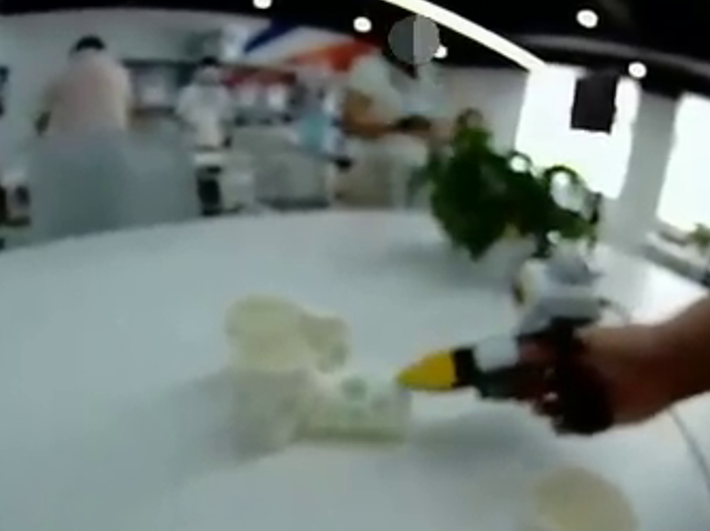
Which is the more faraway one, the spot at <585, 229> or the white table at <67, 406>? The spot at <585, 229>.
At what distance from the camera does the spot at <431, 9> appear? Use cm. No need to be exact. 429 centimetres.
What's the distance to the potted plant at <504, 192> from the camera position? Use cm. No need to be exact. 79 centimetres.
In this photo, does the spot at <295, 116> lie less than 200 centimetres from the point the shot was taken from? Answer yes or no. No.
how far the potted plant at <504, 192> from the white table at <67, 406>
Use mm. 742 millimetres.
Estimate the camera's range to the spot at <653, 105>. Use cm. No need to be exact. 415 centimetres.
